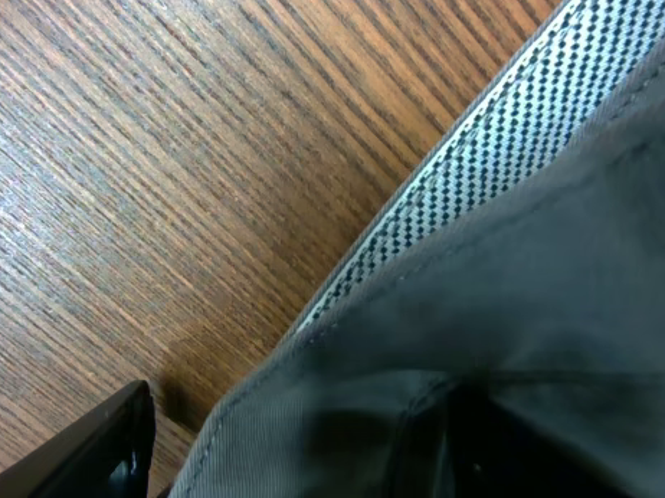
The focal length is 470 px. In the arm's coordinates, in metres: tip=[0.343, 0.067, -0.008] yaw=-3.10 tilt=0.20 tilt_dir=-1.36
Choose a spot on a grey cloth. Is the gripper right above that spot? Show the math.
Grey cloth: at (577, 302)
Going straight down, the gripper lands at: (300, 405)
Offset right in the image ≈ 0.050 m
Offset up in the image ≈ 0.025 m
Image right, in the arm's axes = (cos(yaw), sin(yaw)) = (cos(-3.10), sin(-3.10)) = (-0.999, -0.042)
Image up, in the arm's axes = (-sin(yaw), cos(yaw)) = (0.042, -0.999)
Move = offset right * image right + offset up * image up = 0.050 * (-0.999, -0.042) + 0.025 * (0.042, -0.999) = (-0.049, -0.027) m
Target = tip + move = (0.343, 0.067) + (-0.049, -0.027) = (0.294, 0.040) m
Distance to move = sqrt((-0.049)^2 + (-0.027)^2) = 0.056 m
Lined up (within 0.02 m)? 0.056 >= 0.02, so no
